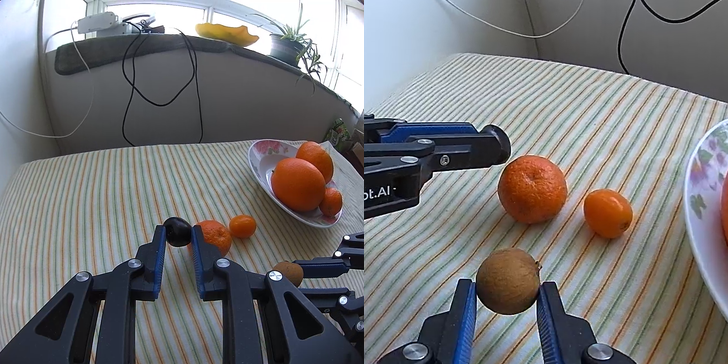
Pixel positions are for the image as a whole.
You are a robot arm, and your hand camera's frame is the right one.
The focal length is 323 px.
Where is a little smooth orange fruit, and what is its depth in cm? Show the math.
Pixel: (608, 213)
Edge pixels: (608, 189), (608, 239)
Size in pixels = 239 − 189 = 50 px
Real size ≈ 2.6 cm
Depth = focal length × real size / size in pixels = 323 × 2.6 / 50 = 16.8 cm
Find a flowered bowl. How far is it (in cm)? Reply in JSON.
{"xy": [705, 172], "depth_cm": 14.5}
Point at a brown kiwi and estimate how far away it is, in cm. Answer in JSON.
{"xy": [509, 280], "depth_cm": 11.2}
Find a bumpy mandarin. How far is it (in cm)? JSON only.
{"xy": [532, 188], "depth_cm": 17.0}
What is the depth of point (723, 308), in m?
0.096
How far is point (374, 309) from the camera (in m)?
0.174
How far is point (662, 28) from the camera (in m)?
0.369
